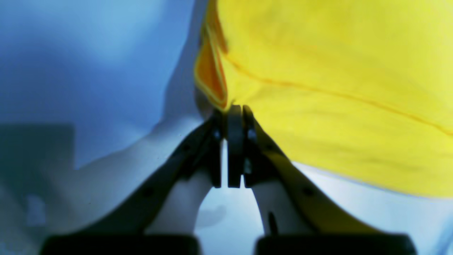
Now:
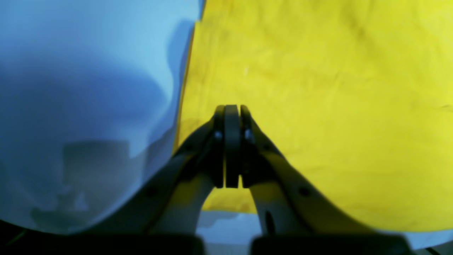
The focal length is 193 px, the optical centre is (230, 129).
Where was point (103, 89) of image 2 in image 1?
out of view
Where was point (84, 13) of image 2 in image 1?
out of view
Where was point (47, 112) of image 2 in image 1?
out of view
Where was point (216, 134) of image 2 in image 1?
on the gripper
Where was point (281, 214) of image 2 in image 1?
on the gripper
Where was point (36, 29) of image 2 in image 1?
out of view
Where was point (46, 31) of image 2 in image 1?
out of view
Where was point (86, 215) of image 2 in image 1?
out of view
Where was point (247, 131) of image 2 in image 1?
on the gripper
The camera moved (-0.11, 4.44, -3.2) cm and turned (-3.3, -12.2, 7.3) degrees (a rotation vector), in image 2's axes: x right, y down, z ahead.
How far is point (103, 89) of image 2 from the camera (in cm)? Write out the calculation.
In image 1: out of view, so can't triangulate
Depth by eye ≈ 15.0 cm
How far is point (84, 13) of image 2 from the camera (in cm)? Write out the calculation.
In image 1: out of view, so can't triangulate
Depth by eye ≈ 14.5 cm
